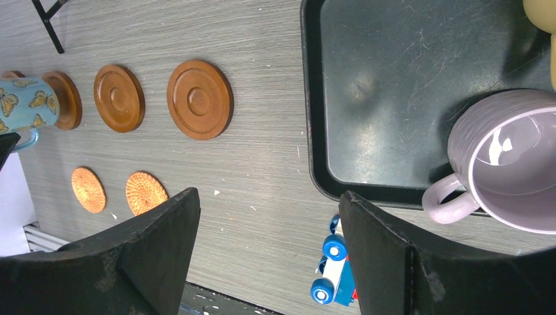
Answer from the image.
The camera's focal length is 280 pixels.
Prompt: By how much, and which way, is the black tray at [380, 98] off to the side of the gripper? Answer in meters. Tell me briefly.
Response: Approximately 0.116 meters to the right.

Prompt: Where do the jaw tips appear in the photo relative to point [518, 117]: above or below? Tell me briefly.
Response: In the photo, the jaw tips are below point [518, 117].

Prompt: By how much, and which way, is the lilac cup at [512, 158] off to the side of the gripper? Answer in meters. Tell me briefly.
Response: Approximately 0.227 meters to the right.

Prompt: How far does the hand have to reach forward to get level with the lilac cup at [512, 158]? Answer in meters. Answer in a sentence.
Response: That'd be 0.089 meters.

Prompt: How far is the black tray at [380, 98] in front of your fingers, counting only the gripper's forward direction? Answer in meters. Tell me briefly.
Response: Approximately 0.161 meters.

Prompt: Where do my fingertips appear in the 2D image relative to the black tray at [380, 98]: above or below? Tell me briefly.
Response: The fingertips appear below the black tray at [380, 98] in the 2D image.

